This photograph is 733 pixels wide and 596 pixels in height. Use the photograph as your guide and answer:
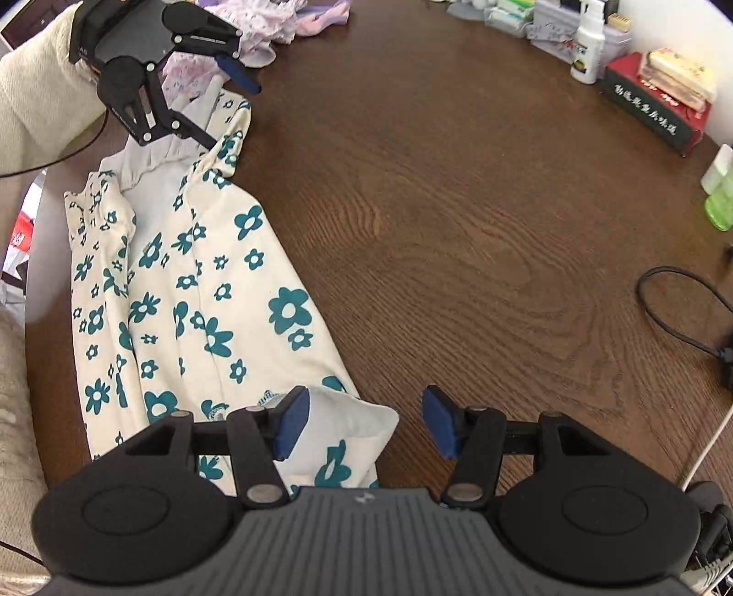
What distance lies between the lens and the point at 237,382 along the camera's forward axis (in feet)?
0.616

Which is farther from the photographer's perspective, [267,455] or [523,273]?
[523,273]

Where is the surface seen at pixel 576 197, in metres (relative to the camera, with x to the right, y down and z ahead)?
(0.143, -0.078, 0.194)

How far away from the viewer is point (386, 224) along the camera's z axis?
0.214 metres

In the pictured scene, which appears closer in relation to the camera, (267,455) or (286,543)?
(286,543)

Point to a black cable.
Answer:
[648,309]

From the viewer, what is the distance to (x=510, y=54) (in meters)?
0.262

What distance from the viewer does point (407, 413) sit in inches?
6.78

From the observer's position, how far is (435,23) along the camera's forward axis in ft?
1.015

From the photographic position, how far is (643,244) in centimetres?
17.2

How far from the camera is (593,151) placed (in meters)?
0.203

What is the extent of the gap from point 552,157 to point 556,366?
0.504 feet

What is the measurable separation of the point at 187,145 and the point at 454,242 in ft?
0.923

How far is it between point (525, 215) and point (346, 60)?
0.878ft

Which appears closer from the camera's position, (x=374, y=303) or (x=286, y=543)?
(x=286, y=543)

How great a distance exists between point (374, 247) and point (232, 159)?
0.160m

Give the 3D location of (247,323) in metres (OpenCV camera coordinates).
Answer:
(-0.075, 0.008, 0.205)

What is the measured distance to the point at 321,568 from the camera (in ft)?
0.126
